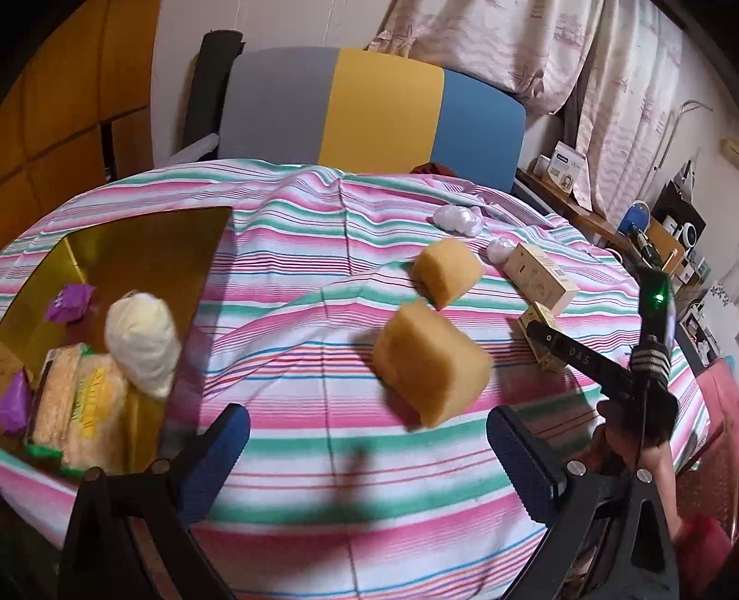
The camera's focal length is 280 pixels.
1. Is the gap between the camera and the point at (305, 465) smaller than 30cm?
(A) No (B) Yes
(B) Yes
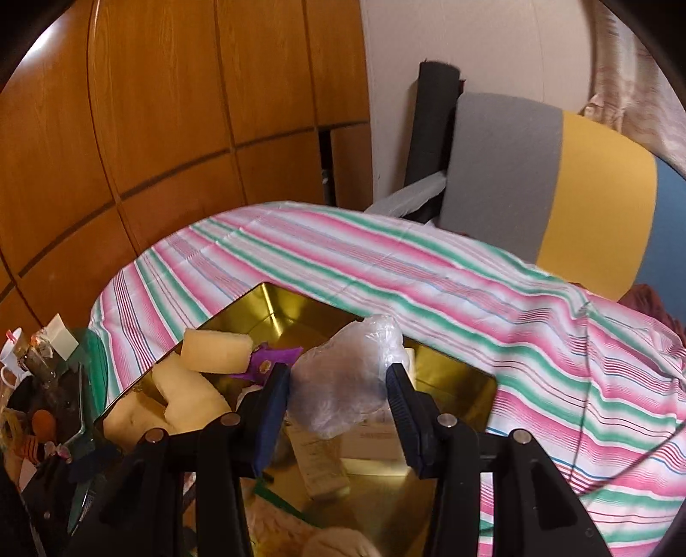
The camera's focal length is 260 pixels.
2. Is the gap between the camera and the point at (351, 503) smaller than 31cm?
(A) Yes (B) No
(A) Yes
